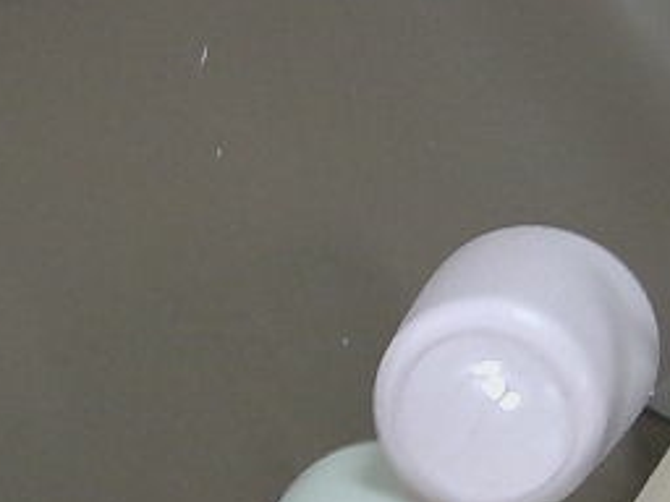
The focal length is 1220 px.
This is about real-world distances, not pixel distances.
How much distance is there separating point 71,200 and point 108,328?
0.052 meters

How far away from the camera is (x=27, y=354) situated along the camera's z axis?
0.455m

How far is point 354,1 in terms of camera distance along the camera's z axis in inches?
19.13

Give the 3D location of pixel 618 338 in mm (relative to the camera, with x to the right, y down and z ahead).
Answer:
(68, 21, 285)

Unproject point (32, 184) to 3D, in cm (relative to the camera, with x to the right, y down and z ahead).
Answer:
(-11.2, -2.5, 47.2)

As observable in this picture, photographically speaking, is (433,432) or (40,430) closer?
(433,432)

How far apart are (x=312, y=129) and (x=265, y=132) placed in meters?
0.018

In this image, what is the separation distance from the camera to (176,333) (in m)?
0.454

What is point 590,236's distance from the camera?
45.5 centimetres

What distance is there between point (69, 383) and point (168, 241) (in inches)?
2.47

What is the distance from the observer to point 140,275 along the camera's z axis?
1.511 ft

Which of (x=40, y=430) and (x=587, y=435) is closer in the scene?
(x=587, y=435)

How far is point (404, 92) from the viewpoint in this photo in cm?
47.5

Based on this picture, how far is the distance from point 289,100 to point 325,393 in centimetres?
11.5

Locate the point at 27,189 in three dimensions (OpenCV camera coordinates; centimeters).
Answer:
(-11.4, -2.3, 47.2)

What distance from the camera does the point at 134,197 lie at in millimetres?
469

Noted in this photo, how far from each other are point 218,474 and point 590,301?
0.649 feet

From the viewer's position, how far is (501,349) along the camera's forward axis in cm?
27.5

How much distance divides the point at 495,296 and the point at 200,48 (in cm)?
23.9

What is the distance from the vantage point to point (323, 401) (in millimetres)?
444

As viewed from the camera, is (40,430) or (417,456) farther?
(40,430)
